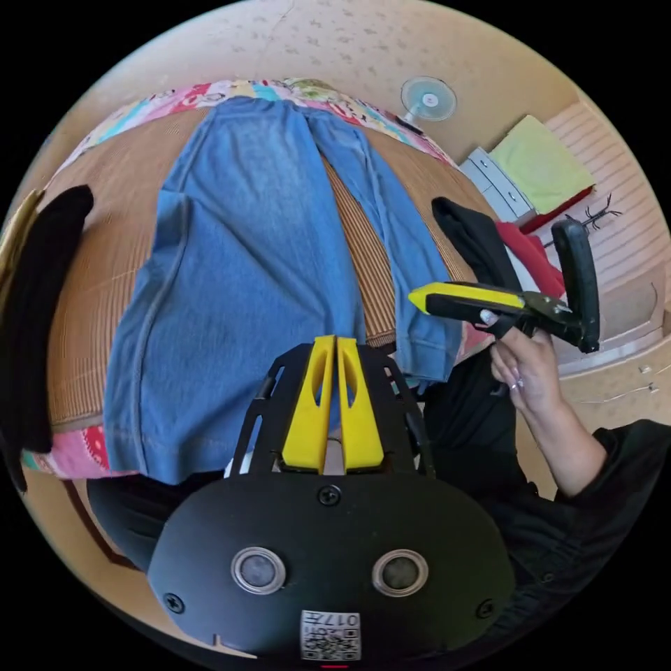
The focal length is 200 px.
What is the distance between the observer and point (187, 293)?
6.05 inches

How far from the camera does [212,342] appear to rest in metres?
0.154

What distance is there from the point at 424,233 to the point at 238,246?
0.317 m

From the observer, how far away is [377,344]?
0.727ft

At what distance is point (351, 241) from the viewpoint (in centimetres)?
25.7

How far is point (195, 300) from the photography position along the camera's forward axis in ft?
0.511

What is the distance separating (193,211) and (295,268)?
162 millimetres

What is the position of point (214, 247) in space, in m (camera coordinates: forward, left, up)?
(0.176, 0.135, 0.104)

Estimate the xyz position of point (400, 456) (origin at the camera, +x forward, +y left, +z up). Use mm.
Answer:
(61, -22, -41)

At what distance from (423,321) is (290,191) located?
0.271 meters

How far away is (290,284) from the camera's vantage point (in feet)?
0.651

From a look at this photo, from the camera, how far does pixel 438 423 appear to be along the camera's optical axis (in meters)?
0.389

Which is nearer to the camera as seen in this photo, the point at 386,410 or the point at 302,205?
the point at 386,410

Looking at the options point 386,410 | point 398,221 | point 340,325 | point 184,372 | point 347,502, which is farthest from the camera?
point 398,221

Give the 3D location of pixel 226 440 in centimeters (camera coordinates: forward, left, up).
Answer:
(13.7, 9.4, -8.2)

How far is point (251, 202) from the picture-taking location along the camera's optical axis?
8.30 inches

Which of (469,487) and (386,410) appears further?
(469,487)

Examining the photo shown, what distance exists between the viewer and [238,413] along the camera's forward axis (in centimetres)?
14.7

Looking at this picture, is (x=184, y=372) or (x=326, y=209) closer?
(x=184, y=372)

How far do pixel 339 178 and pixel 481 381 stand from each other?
523 millimetres

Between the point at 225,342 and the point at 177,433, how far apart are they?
9.0cm

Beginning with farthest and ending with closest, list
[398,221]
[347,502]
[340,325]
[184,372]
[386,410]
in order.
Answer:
[398,221] → [340,325] → [184,372] → [386,410] → [347,502]

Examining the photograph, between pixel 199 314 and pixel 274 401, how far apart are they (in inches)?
5.34
